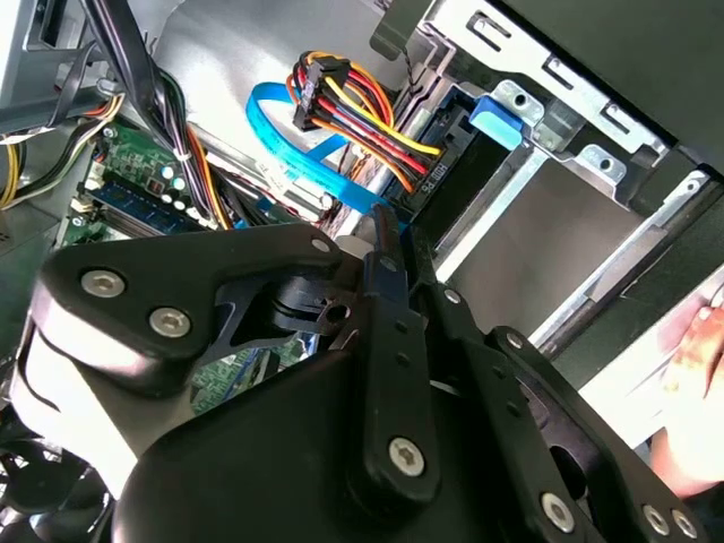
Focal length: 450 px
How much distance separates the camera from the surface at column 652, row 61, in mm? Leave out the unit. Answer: 115
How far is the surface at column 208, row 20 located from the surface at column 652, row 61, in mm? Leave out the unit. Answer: 248
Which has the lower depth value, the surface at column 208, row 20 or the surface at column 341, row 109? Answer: surface at column 341, row 109
